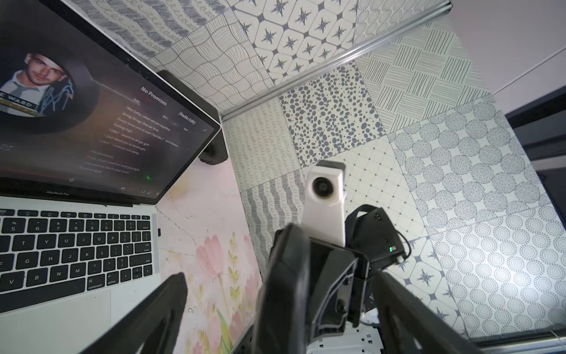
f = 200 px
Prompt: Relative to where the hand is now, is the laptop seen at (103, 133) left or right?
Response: left

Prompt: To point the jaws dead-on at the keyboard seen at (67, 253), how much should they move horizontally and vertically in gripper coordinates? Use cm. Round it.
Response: 28 cm to the left, then 12 cm down

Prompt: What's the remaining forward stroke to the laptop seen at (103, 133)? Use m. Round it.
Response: 0.19 m

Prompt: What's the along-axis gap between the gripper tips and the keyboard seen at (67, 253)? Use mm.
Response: 125 mm

